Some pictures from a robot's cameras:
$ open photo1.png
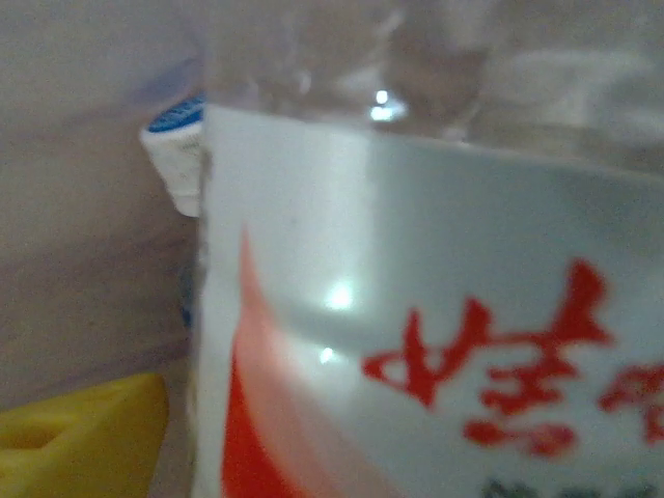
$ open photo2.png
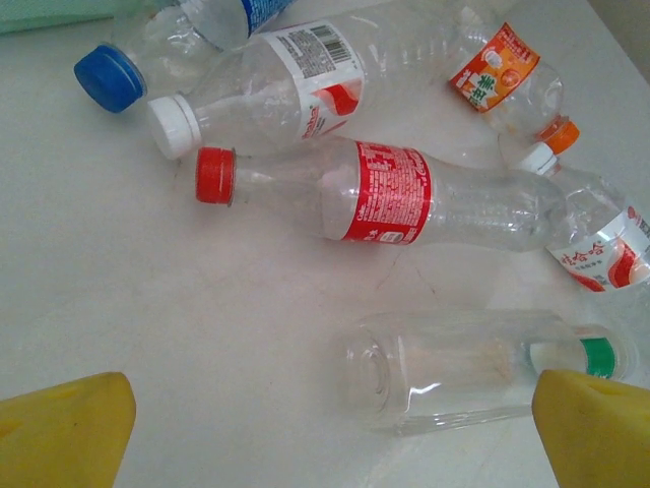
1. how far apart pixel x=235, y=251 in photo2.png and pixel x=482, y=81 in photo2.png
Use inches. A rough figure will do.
9 inches
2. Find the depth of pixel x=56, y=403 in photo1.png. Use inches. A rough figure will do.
3 inches
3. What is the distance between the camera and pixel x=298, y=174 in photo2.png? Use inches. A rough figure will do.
9 inches
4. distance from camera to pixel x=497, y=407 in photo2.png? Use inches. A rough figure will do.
8 inches
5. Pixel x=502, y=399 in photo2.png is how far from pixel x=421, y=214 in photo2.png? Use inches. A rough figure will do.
4 inches
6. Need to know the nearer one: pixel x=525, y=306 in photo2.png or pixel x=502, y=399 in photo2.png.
pixel x=502, y=399 in photo2.png
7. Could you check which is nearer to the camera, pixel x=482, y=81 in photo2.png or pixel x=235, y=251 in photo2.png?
pixel x=235, y=251 in photo2.png
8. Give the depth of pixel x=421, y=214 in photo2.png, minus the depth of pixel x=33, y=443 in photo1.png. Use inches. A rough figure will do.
6 inches
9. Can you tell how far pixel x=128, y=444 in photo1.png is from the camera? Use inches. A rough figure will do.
3 inches
